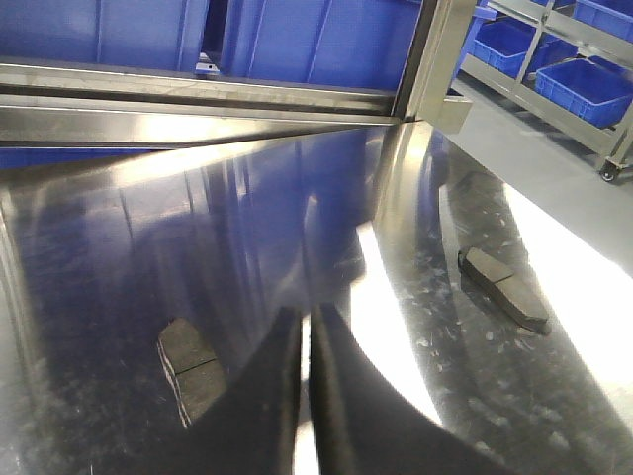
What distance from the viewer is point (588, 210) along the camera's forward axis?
7.110ft

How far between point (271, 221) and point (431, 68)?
37.8 cm

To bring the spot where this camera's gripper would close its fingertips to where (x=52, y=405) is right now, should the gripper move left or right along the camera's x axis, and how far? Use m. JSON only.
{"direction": "left", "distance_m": 0.168}

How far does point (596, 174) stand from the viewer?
2444mm

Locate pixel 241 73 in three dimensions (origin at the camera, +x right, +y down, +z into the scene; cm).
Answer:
(-9.1, -20.3, 70.4)

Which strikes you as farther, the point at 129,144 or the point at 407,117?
the point at 407,117

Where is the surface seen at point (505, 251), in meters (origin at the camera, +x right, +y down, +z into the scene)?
(0.220, 0.041, 0.538)

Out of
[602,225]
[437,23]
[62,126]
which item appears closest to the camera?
[62,126]

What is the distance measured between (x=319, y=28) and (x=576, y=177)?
211.8 centimetres

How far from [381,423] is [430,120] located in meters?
0.773

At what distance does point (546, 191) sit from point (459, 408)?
7.033ft

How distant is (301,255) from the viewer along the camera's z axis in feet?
1.592

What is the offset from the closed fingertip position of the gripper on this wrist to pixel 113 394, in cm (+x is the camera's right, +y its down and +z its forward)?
(-13.3, 9.4, 21.9)

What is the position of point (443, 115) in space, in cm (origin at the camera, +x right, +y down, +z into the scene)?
(24.9, -17.9, 88.0)

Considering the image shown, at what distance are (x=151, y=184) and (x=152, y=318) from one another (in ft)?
0.637

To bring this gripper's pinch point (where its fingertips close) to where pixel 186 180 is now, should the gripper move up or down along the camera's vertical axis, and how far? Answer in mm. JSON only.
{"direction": "up", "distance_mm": 69}

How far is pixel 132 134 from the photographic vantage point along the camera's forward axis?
586mm

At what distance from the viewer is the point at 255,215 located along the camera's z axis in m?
0.528

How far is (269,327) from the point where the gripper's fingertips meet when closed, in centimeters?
29.6

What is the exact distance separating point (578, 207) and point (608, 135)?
52.2 centimetres

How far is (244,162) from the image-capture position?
609 millimetres

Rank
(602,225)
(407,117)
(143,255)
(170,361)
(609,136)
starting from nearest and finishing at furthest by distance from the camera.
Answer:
(170,361), (143,255), (407,117), (602,225), (609,136)

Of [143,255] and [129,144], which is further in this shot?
[129,144]

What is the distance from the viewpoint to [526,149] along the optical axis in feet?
8.390

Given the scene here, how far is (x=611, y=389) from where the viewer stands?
16.03 inches

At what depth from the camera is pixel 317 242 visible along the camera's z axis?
0.505m

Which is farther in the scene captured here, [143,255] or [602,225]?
[602,225]
